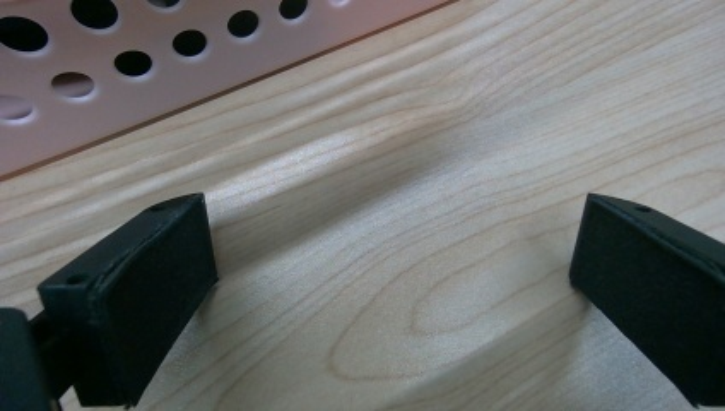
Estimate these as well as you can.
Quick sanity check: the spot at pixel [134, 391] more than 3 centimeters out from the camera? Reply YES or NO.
YES

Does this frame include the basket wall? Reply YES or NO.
YES

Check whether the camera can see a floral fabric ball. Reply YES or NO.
NO

